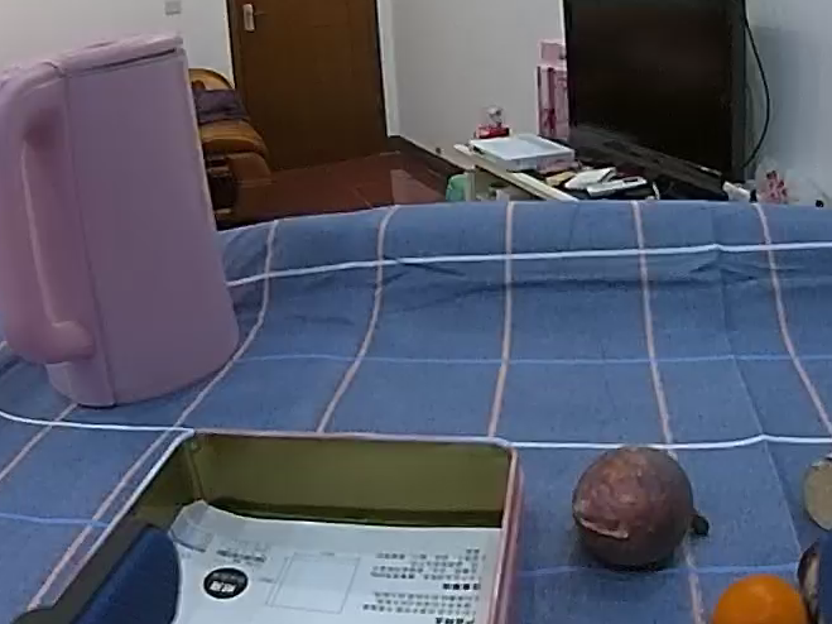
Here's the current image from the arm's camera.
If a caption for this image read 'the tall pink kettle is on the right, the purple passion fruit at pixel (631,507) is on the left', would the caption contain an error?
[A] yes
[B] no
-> [A]
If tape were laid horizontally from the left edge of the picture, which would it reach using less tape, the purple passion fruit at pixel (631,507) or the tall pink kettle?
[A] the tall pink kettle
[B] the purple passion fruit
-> [A]
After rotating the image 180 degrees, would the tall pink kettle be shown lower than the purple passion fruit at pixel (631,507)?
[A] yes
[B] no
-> [A]
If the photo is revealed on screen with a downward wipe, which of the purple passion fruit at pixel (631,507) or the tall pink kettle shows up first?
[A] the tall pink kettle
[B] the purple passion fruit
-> [A]
